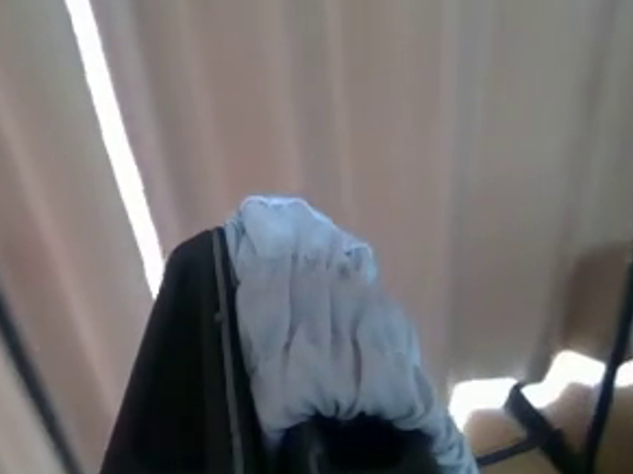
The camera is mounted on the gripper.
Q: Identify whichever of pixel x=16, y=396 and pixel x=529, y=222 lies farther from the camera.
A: Between pixel x=529, y=222 and pixel x=16, y=396, the one that lies farther from the camera is pixel x=529, y=222.
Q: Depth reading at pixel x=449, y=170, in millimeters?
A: From the viewpoint of this photo, pixel x=449, y=170 is 960 mm away.
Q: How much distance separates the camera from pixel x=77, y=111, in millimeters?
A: The camera is separated from pixel x=77, y=111 by 718 mm.
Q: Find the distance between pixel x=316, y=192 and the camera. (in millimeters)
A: In this image, the depth of pixel x=316, y=192 is roughly 927 mm.
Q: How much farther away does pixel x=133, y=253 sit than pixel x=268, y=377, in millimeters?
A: The front-to-back separation from pixel x=268, y=377 back to pixel x=133, y=253 is 754 mm.
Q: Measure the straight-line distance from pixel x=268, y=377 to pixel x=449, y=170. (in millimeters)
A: A string stretched from pixel x=268, y=377 to pixel x=449, y=170 would measure 895 mm.
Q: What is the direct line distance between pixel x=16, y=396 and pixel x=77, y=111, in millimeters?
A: Pixel x=16, y=396 and pixel x=77, y=111 are 406 mm apart.
